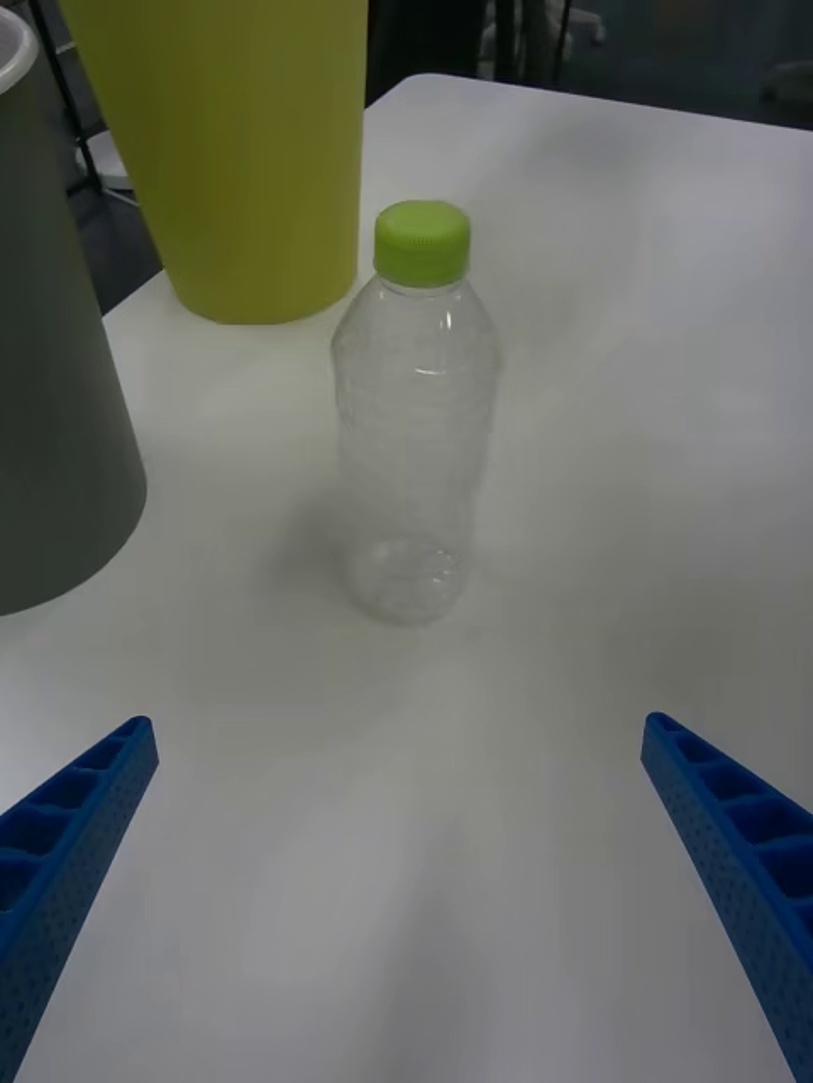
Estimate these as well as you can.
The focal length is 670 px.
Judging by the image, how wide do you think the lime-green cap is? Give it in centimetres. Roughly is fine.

~3cm.

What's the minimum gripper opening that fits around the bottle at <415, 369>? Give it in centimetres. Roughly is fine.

~6cm.

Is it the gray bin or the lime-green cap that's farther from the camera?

The gray bin.

